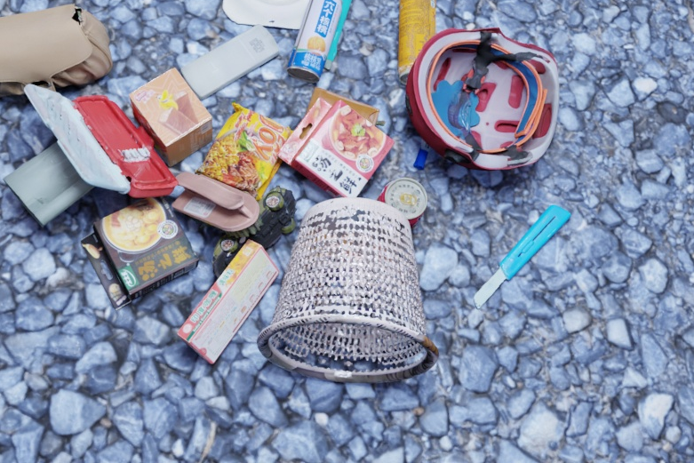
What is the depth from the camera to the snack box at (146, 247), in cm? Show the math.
Edge pixels: (95, 270), (181, 227)
Physical size across the line of sight ≈ 13.1 cm
Apparent size = sqrt((181 - 95)^2 + (270 - 227)^2) = 96 px
Focal length ≈ 820 px
Distance from the camera = focal length * physical size / apparent size = 820 * 13.1 / 96 = 111.9 cm
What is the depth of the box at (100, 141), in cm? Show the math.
Edge pixels: (25, 87), (176, 186)
Physical size across the line of sight ≈ 24.1 cm
Apparent size = sqrt((176 - 25)^2 + (186 - 87)^2) = 181 px
Distance from the camera = focal length * physical size / apparent size = 820 * 24.1 / 181 = 109.2 cm
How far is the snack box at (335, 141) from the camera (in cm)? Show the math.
Edge pixels: (301, 119), (374, 171)
Physical size across the line of sight ≈ 12.9 cm
Apparent size = sqrt((374 - 301)^2 + (171 - 119)^2) = 90 px
Distance from the camera = focal length * physical size / apparent size = 820 * 12.9 / 90 = 117.5 cm
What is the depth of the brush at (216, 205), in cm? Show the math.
Edge pixels: (176, 178), (260, 213)
Physical size across the line of sight ≈ 12.2 cm
Apparent size = sqrt((260 - 176)^2 + (213 - 178)^2) = 91 px
Distance from the camera = focal length * physical size / apparent size = 820 * 12.2 / 91 = 109.9 cm
